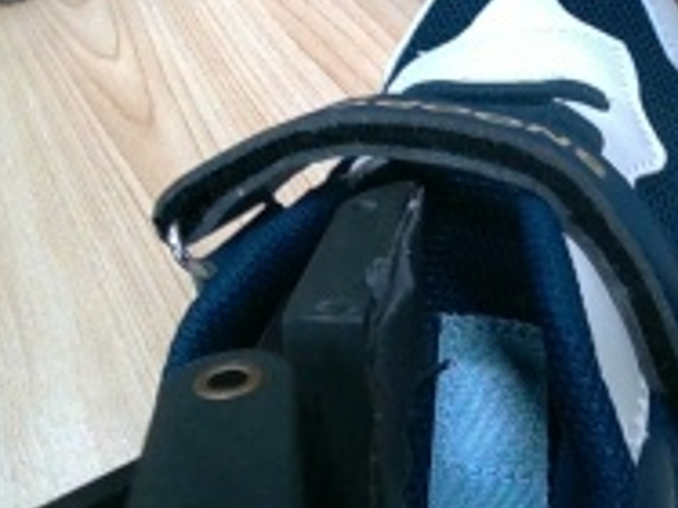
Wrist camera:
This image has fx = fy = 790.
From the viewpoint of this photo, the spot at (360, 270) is 8 cm away.
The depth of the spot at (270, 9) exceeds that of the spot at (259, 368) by 20 cm.
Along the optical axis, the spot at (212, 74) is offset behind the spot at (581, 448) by 18 cm.
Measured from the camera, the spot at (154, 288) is 24 cm away.
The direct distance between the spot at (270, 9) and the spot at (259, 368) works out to 22 cm.
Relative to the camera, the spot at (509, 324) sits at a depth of 10 cm.
